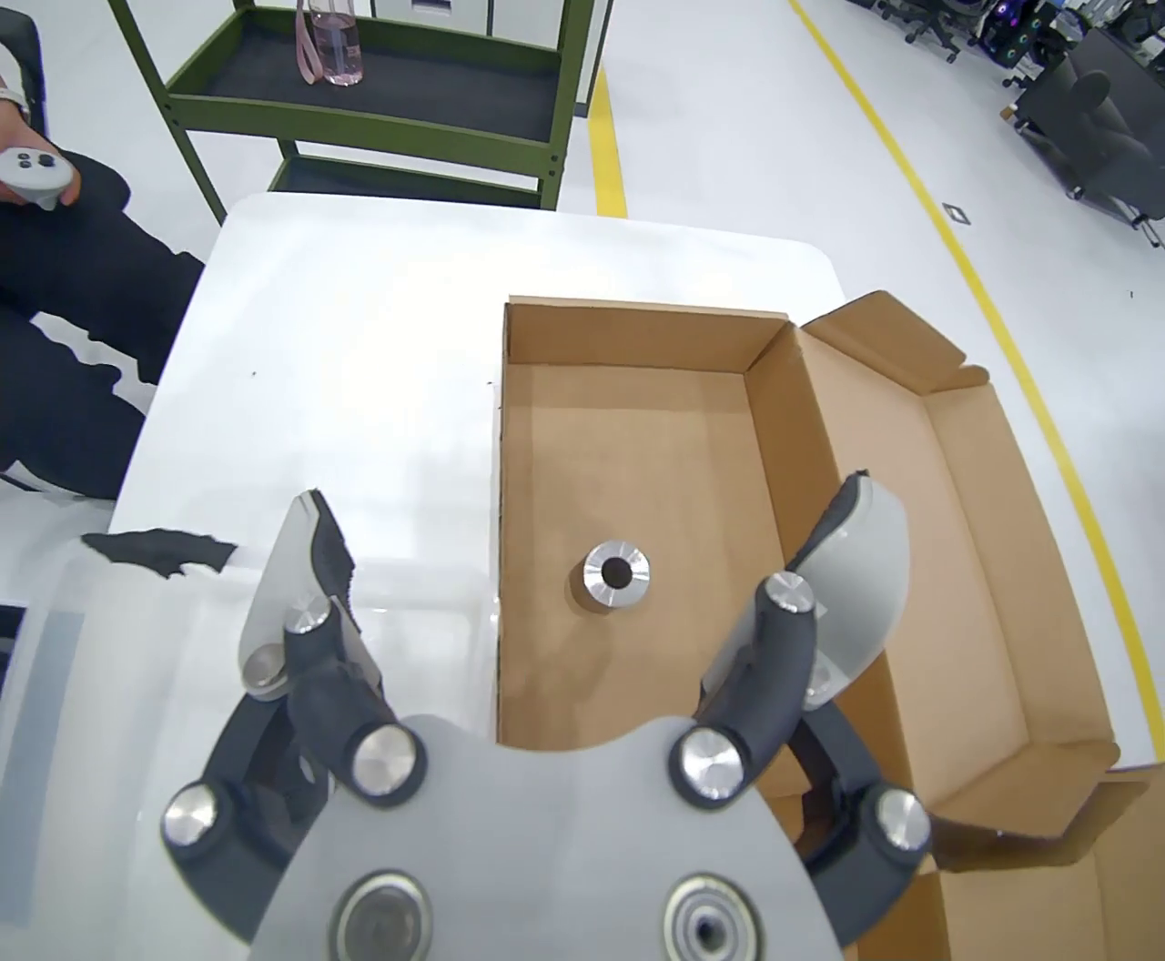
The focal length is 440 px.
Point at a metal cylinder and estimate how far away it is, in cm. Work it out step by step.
Position in the image: (616, 571)
Opposite edges: (615, 540), (615, 609)
Size in the image = 609 − 540 = 69 px
Physical size ≈ 3.8 cm
Depth = focal length × physical size ÷ size in the image = 440 × 3.8 ÷ 69 = 24.2 cm
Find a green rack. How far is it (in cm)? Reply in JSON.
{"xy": [439, 95], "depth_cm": 76.8}
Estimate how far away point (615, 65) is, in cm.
164.7
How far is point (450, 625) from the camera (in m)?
0.269
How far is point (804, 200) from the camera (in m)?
1.462
